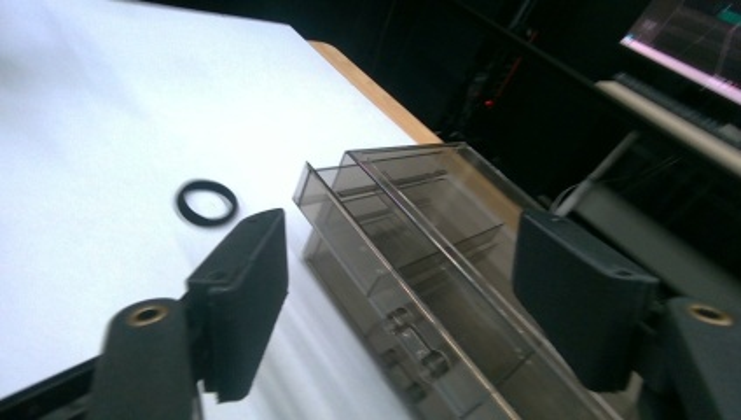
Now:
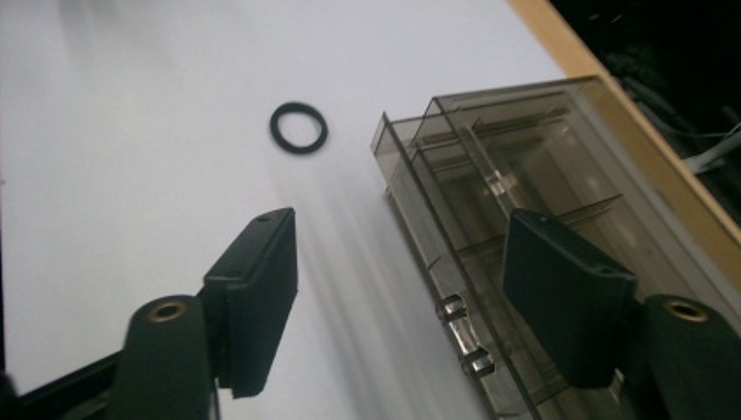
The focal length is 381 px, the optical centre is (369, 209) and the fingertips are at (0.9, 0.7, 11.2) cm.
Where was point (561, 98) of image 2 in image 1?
[443, 157]
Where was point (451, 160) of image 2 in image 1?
[370, 214]
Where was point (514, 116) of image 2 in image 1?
[410, 174]
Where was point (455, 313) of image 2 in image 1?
[403, 324]
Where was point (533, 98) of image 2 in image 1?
[423, 155]
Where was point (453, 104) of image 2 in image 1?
[363, 156]
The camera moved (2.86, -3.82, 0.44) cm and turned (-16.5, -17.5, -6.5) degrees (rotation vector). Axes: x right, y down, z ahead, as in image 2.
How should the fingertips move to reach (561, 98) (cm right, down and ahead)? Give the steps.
Match in image 1: (443, 157)
Lens distortion: small
Corrected for the turn = (443, 157) rotated by (16.5, 17.5, 6.5) degrees = (604, 40)
Shift in y = 40 - 98 = -58 px
Pixels from centre = 40 - 209 = -169 px
Depth = (focal length * move down - pixels from centre * move ahead) / shift = (381 * (-3.82) - (-169) * 0.44) / (-58) = (-1455.42 - (-74.36)) / (-58) = -1381.06 / (-58) = 23.8 cm
Right of the camera = (x - centre x) * depth / focal length = (561 - 369) * 23.8 / 381 = 12.0 cm
Down from the camera = (y - centre y) * depth / focal length = (98 - 209) * 23.8 / 381 = -6.9 cm
From the fingertips = (right, down, depth) - fingertips = (12.0, -6.9, 23.8) - (0.9, 0.7, 11.2) = (11.1, -7.6, 12.6) cm
Between the fingers? no
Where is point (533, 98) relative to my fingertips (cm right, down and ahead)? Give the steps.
Match in image 1: (423, 155)
Lens distortion: small
Corrected for the turn = (423, 155) rotated by (16.5, 17.5, 6.5) degrees = (578, 37)
Shift in y = 37 - 98 = -61 px
Pixels from centre = 37 - 209 = -172 px
Depth = (focal length * move down - pixels from centre * move ahead) / shift = (381 * (-3.82) - (-172) * 0.44) / (-61) = (-1455.42 - (-75.68)) / (-61) = -1379.74 / (-61) = 22.6 cm
Right of the camera = (x - centre x) * depth / focal length = (533 - 369) * 22.6 / 381 = 9.7 cm
Down from the camera = (y - centre y) * depth / focal length = (98 - 209) * 22.6 / 381 = -6.6 cm
From the fingertips = (right, down, depth) - fingertips = (9.7, -6.6, 22.6) - (0.9, 0.7, 11.2) = (8.8, -7.3, 11.4) cm
Between the fingers? no
